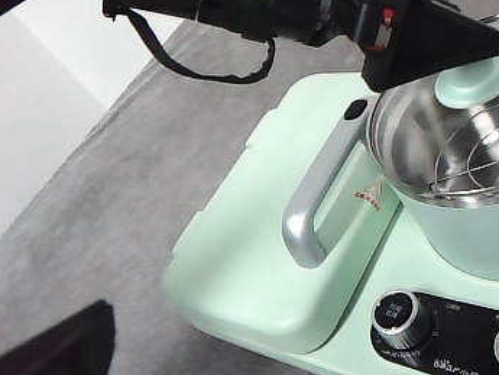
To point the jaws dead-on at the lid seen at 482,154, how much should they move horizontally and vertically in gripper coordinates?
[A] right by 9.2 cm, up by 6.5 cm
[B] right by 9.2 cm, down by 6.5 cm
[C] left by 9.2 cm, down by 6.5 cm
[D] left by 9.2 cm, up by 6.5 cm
[B]
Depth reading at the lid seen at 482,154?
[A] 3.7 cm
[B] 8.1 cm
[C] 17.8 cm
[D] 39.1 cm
[D]
